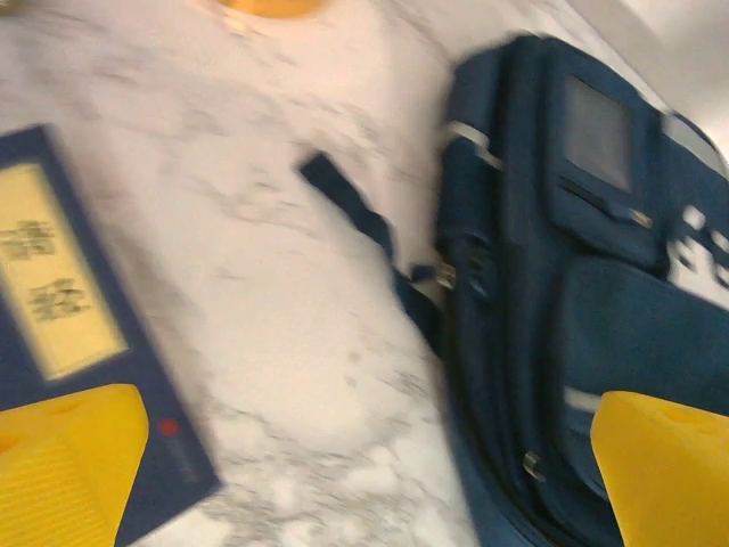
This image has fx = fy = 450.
In a list sorted by increasing x-coordinate, would an object exactly at the image centre come after or before the yellow label located at 51,285?

After

From the camera's view, which way would the yellow label located at 51,285 have to be slid to move it away from the gripper, right or left?

Left

Suppose a cable pulls the loose strap located at 353,217 and the yellow label located at 51,285 toward the lens at the same speed. Does the loose strap located at 353,217 arrive first?

No

